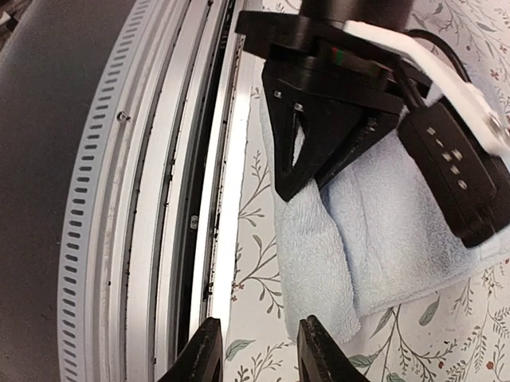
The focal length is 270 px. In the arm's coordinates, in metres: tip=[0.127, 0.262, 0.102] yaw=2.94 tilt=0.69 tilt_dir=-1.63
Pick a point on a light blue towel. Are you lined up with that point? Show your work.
Light blue towel: at (367, 244)
Going straight down, the gripper lands at: (274, 292)
Gap right in the picture ≈ 0.067 m
Gap up in the picture ≈ 0.031 m
Picture right, in the arm's axes = (cos(yaw), sin(yaw)) = (cos(2.94), sin(2.94)) = (-0.980, 0.200)
Picture up, in the arm's axes = (-sin(yaw), cos(yaw)) = (-0.200, -0.980)
Move = gap right * picture right + gap up * picture up = 0.067 * (-0.980, 0.200) + 0.031 * (-0.200, -0.980) = (-0.072, -0.017) m
New position = tip + move = (0.127, 0.262) + (-0.072, -0.017) = (0.055, 0.245) m
Length of the move = sqrt((-0.072)^2 + (-0.017)^2) = 0.074 m
Lined up (within 0.02 m)? 0.074 >= 0.02, so no
